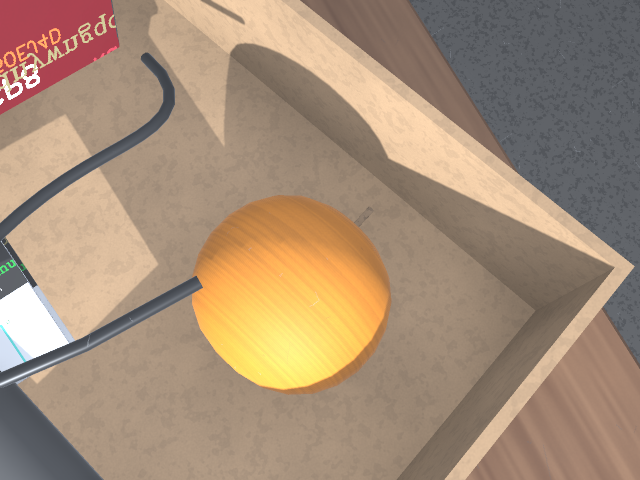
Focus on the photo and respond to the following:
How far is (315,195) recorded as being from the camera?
27.8cm

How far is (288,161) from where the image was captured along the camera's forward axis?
0.925 feet

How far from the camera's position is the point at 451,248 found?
0.272 m

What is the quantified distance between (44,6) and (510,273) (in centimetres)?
18.5

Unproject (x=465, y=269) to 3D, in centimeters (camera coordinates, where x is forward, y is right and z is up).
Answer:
(27.0, 5.9, -1.2)

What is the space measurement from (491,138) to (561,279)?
3.33 inches

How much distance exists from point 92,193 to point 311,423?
129 mm

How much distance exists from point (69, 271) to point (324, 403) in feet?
0.375

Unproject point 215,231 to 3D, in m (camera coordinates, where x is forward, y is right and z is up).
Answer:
(0.220, -0.034, 0.003)

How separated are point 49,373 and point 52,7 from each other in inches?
5.30

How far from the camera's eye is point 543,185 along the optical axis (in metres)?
1.241

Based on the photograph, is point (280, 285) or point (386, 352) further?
point (386, 352)

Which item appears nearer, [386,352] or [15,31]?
[15,31]

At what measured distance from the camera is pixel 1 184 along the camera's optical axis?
0.910 feet

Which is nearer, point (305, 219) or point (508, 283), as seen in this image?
point (305, 219)

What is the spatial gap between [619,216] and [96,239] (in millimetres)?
1151

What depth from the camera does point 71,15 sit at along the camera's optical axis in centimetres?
21.3

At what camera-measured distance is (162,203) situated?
0.906 ft

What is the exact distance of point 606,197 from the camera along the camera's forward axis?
1.237m

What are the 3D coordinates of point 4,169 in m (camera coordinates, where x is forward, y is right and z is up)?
(0.279, -0.132, 0.029)

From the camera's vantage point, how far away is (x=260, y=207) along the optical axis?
0.215 metres
